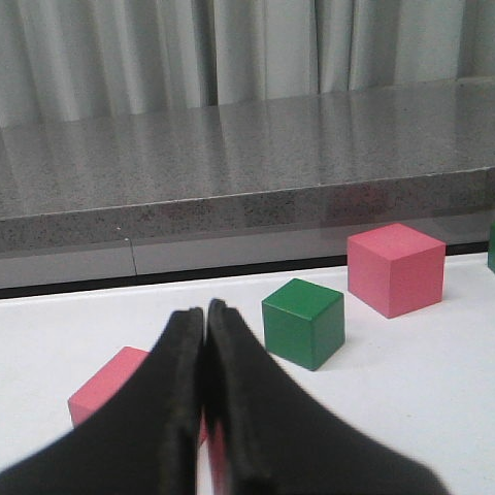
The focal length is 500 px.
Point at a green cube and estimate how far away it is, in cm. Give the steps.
Position in the image: (302, 321)
Opposite edges: (303, 281), (303, 367)
Size in pixels = 367 - 281 = 86 px
Actual size ≈ 7.2 cm
Depth = focal length * actual size / size in pixels = 500 * 7.2 / 86 = 41.9 cm
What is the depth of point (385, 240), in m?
0.473
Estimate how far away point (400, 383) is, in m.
0.383
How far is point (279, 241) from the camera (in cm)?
55.7
